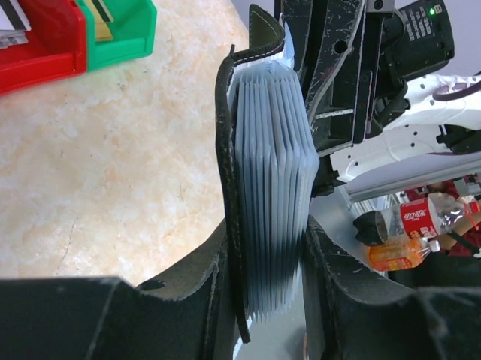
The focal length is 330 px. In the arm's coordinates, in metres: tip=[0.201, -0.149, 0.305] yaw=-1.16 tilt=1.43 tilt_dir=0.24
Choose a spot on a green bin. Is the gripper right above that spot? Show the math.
Green bin: at (123, 48)
Spot straight below the gripper: (45, 289)
Offset right in the image ≈ -0.010 m (measured in the arm's xy plane; from this camera angle, the point appears right of the landing spot)
Offset up in the image ≈ 0.305 m
Image right, in the arm's axes = (cos(yaw), sin(yaw)) = (cos(-1.16), sin(-1.16)) = (0.399, -0.917)
Image up, in the arm's axes = (-sin(yaw), cos(yaw)) = (0.917, 0.399)
Move = offset right × image right + offset up × image up = -0.010 × (0.399, -0.917) + 0.305 × (0.917, 0.399) = (0.276, 0.131) m
Target = tip + move = (0.201, -0.149) + (0.276, 0.131) = (0.477, -0.018) m
Length of the move = √(0.276² + 0.131²) = 0.306 m
Lined up (within 0.02 m)? 0.306 ≥ 0.02, so no
